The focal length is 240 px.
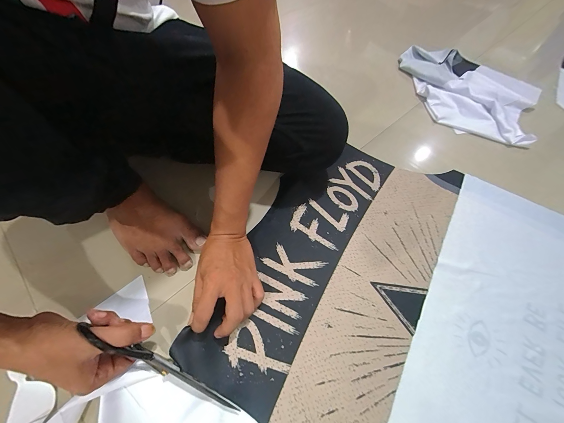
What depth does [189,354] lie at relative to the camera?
0.320 m

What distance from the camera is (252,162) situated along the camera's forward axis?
1.069 feet

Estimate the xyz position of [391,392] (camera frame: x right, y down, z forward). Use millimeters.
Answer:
(148, 244, 324)

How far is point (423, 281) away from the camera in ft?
1.322

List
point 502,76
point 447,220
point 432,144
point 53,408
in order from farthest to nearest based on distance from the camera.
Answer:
point 502,76, point 432,144, point 447,220, point 53,408

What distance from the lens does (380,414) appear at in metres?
0.313

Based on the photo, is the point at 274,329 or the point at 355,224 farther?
the point at 355,224

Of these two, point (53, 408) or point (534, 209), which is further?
point (534, 209)

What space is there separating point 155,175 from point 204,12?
316 millimetres

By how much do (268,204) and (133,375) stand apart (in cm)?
32.3

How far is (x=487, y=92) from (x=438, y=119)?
0.669 feet

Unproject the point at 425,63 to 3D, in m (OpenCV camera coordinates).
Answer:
(0.423, -0.438, 0.707)

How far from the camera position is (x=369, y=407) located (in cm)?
31.6

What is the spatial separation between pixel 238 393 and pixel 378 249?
1.014 feet

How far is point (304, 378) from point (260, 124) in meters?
0.343

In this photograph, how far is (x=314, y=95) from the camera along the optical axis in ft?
1.295

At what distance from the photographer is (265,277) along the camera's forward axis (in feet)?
1.301

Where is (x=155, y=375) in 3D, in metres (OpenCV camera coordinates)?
(-0.170, 0.220, 0.322)

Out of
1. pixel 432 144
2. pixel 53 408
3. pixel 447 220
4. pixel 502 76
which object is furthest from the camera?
pixel 502 76

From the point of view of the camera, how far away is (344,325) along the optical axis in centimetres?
36.5

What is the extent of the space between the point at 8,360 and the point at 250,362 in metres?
0.257

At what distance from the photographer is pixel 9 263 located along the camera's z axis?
0.406 m

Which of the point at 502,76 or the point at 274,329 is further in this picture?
the point at 502,76
